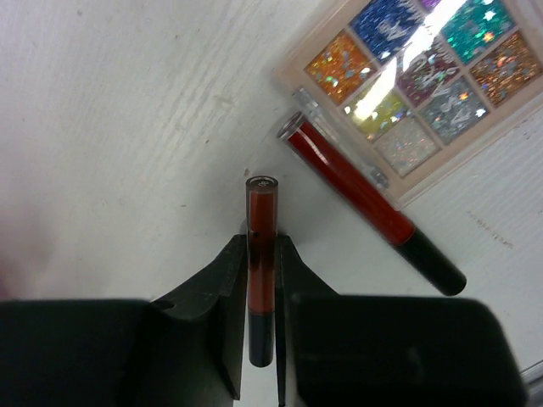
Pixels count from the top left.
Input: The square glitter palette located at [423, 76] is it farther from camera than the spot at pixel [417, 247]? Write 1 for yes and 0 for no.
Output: 0
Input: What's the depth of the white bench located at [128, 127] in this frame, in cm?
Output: Its depth is about 13.0 centimeters.
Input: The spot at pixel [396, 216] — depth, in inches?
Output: The depth is 5.2 inches.
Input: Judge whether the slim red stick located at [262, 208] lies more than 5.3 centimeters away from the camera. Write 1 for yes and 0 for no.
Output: 1
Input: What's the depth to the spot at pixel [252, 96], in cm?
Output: I'd estimate 12.1 centimeters.
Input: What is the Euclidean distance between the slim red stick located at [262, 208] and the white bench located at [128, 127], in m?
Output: The distance is about 0.062 meters.
